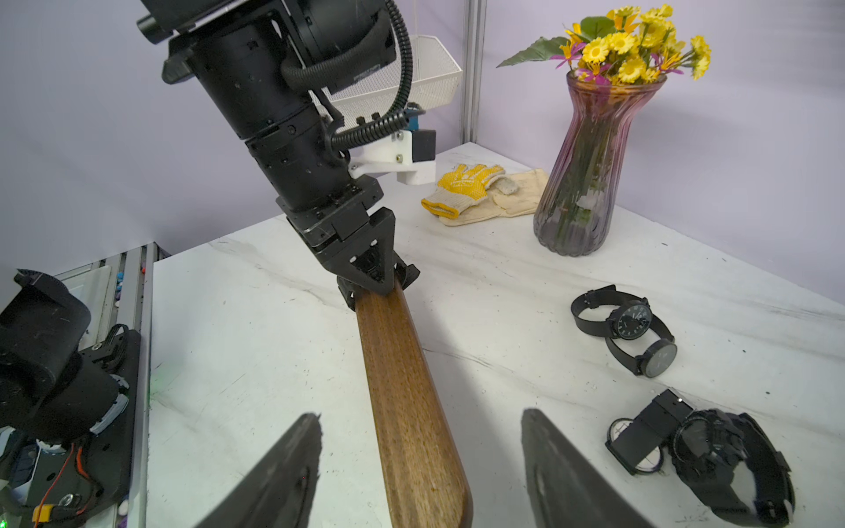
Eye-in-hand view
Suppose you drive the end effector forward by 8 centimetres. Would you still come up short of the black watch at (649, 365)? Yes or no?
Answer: Yes
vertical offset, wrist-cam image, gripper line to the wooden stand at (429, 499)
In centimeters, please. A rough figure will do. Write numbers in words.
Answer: Down ten centimetres
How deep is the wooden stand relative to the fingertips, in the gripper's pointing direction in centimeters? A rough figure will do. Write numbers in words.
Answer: Three centimetres
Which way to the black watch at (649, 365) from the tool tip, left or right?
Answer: Right
